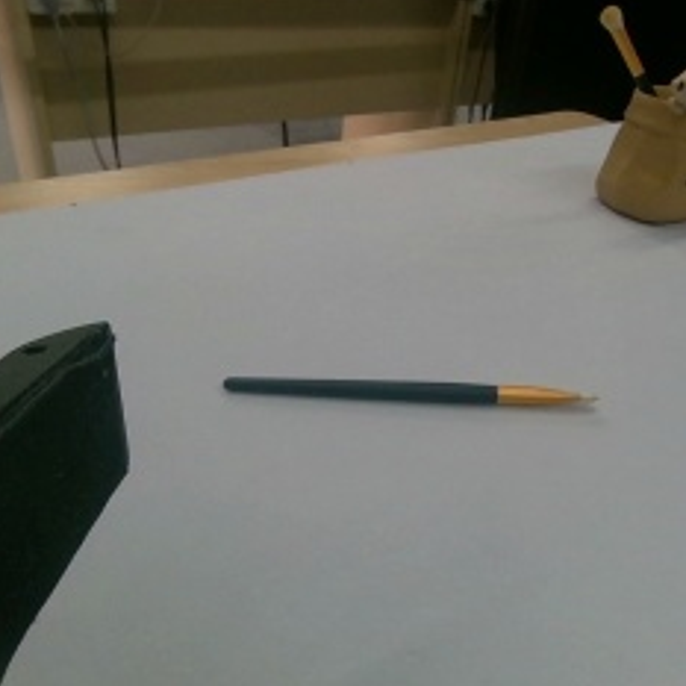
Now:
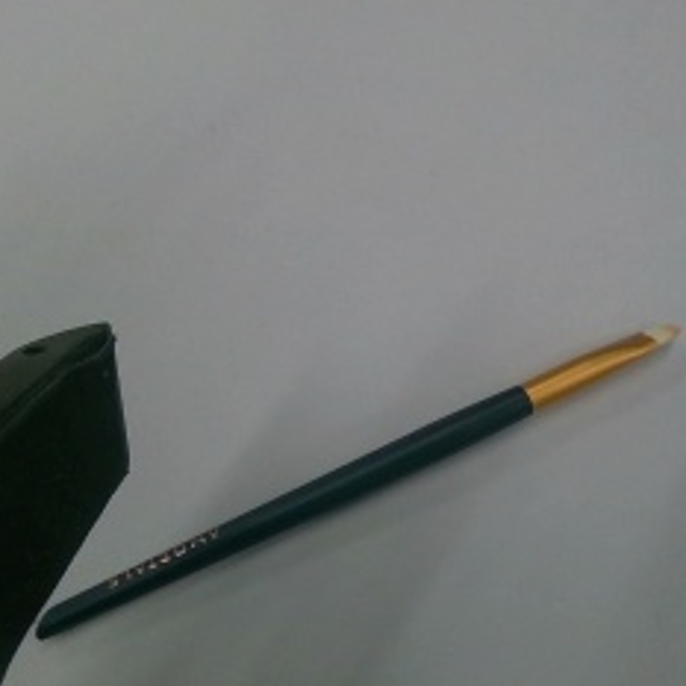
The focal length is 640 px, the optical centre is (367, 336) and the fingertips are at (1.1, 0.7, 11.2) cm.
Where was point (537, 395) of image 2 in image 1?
[500, 394]
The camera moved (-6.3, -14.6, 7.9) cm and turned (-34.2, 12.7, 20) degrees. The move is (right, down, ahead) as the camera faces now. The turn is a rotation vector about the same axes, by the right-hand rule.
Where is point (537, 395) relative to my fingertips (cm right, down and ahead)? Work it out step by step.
Same point in image 1: (500, 394)
Lens distortion: small
With the camera's turn undone = (500, 394) rotated by (34.2, -12.7, -20) degrees = (303, -41)
Disparity in y = -41 - 395 = -436 px
Pixels from centre = -41 - 336 = -377 px
Depth = (focal length × move down - pixels from centre × move ahead) / disparity = (640 × (-14.6) - (-377) × 7.9) / (-436) = (-9344 - (-2978.3)) / (-436) = -6365.7 / (-436) = 14.6 cm
Right of the camera = (x - centre x) × depth / focal length = (537 - 367) × 14.6 / 640 = 3.9 cm
Down from the camera = (y - centre y) × depth / focal length = (395 - 336) × 14.6 / 640 = 1.3 cm
Offset = (right, down, depth) - fingertips = (3.9, 1.3, 14.6) - (1.1, 0.7, 11.2) = (2.8, 0.6, 3.4) cm
If I closed now, would that point be between the fingertips? no
